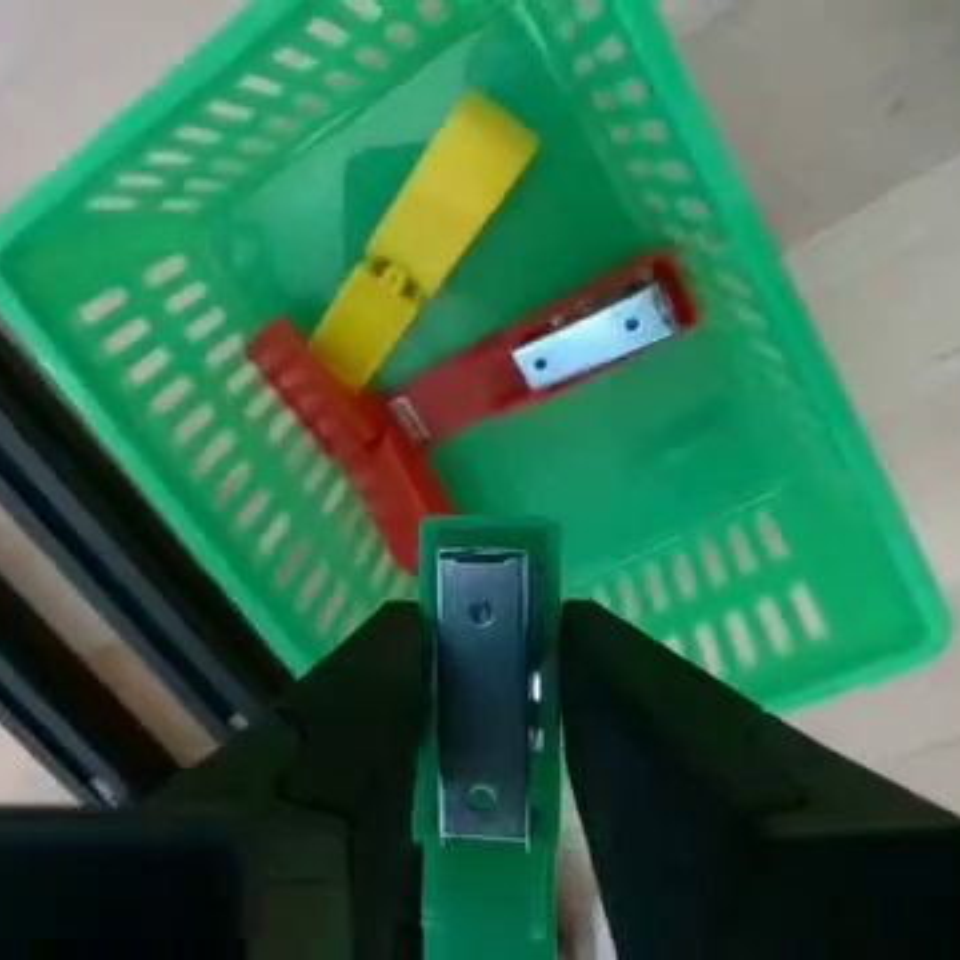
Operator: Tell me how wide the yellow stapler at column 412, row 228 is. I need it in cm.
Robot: 1.8cm
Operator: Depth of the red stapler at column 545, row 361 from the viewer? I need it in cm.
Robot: 18.4cm
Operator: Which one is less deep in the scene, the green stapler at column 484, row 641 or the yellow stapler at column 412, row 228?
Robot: the green stapler
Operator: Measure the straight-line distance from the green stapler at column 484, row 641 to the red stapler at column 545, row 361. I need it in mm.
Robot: 100mm
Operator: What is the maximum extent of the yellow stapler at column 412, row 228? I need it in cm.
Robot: 6.4cm
